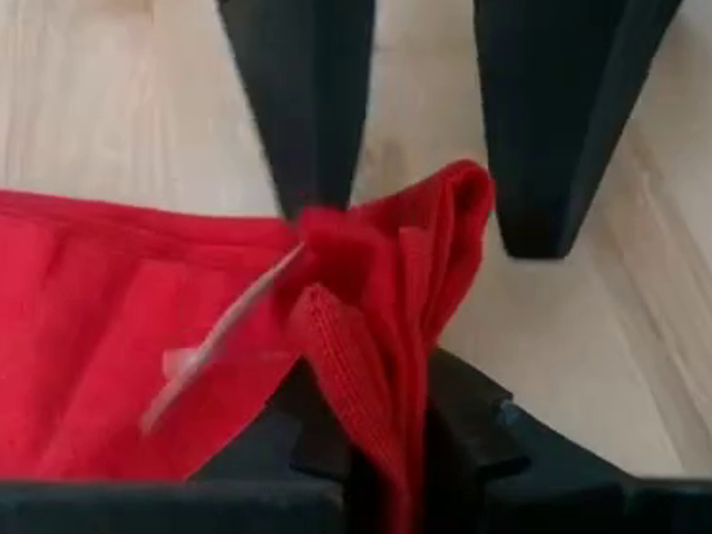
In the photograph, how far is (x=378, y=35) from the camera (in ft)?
0.572

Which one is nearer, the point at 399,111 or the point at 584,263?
the point at 584,263

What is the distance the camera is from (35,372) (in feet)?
0.437

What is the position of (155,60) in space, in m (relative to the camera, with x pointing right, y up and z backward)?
(-0.059, 0.061, -0.178)

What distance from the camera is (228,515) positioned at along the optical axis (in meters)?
0.035

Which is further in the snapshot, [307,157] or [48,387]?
[48,387]

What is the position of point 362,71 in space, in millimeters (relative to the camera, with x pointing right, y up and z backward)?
(1, 26, -81)

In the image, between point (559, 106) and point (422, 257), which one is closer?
point (422, 257)

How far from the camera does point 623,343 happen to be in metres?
0.134

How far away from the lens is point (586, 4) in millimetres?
110

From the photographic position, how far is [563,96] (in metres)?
0.111

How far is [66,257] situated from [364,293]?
3.54 inches

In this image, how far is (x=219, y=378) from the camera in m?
0.129

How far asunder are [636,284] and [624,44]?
55 millimetres

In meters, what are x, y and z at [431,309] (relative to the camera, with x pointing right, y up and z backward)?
(0.011, -0.006, -0.091)

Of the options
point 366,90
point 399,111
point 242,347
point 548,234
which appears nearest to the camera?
point 366,90

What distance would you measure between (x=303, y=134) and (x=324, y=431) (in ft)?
0.125

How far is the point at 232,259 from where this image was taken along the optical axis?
0.463 feet

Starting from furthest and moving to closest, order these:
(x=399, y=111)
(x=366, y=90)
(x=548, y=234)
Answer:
(x=399, y=111) > (x=548, y=234) > (x=366, y=90)

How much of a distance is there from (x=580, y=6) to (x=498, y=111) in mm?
23

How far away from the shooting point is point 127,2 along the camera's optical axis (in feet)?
0.623

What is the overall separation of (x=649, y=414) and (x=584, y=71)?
0.224ft
